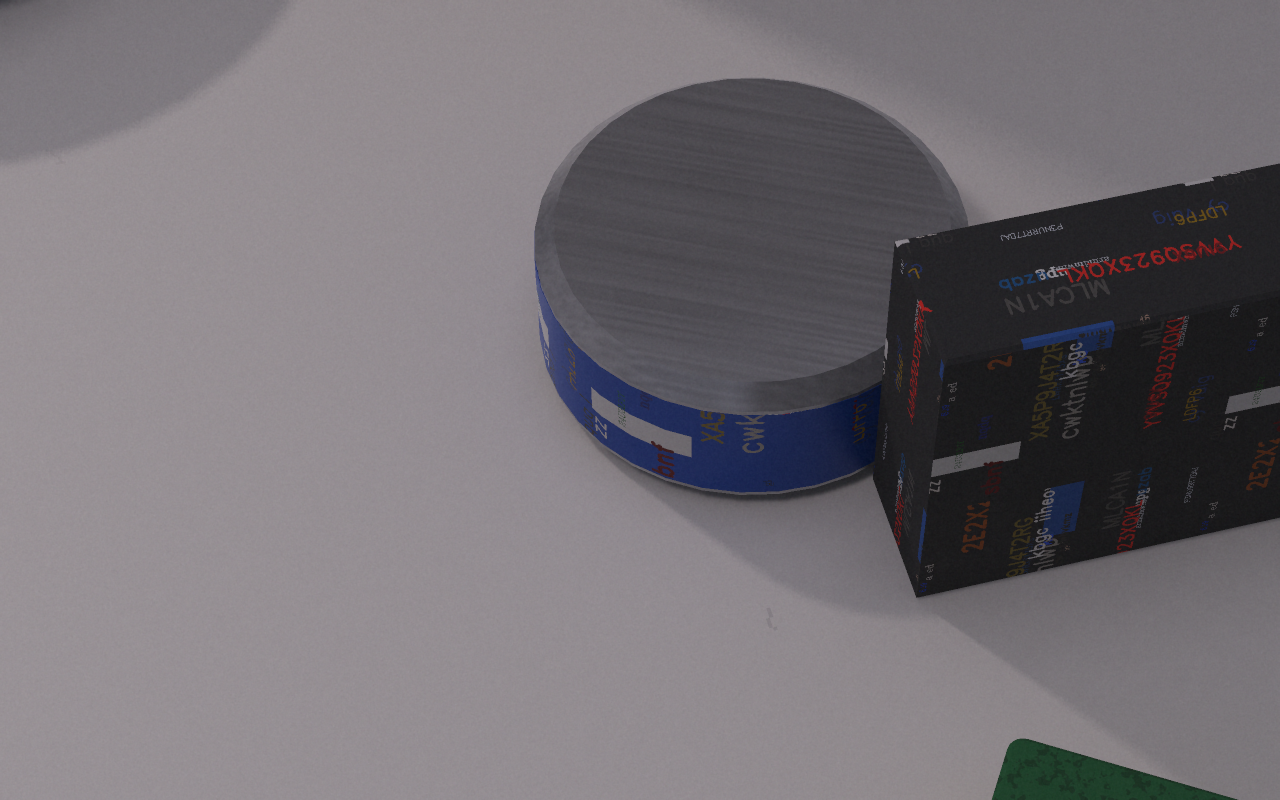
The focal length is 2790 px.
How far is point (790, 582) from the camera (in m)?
0.53
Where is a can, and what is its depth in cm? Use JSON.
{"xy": [732, 279], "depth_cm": 53.3}
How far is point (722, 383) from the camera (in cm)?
51.9
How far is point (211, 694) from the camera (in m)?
0.52
